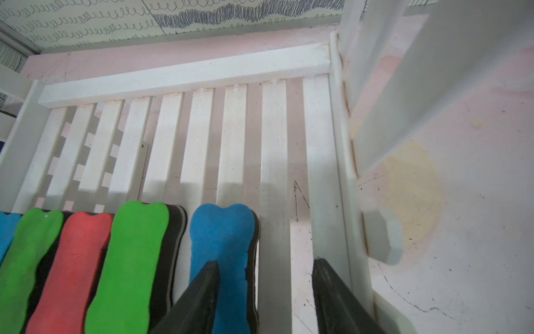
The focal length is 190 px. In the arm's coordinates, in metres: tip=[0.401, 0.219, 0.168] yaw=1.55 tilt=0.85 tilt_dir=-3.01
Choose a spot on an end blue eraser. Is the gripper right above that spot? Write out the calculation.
End blue eraser: at (219, 230)
Where the gripper would land: (269, 266)
Error right in the image ≈ -0.023 m
Error up in the image ≈ 0.018 m
Image right, in the arm's axes = (cos(yaw), sin(yaw)) = (cos(1.55), sin(1.55)) = (0.021, 1.000)
Image up, in the arm's axes = (-sin(yaw), cos(yaw)) = (-1.000, 0.021)
Move = error right × image right + error up × image up = -0.023 × (0.021, 1.000) + 0.018 × (-1.000, 0.021) = (-0.018, -0.023) m
Goal = tip + move = (0.401, 0.219) + (-0.018, -0.023) = (0.383, 0.196) m
Length of the move = √((-0.018)² + (-0.023)²) = 0.029 m
Lined up (within 0.02 m)? 0.029 ≥ 0.02, so no
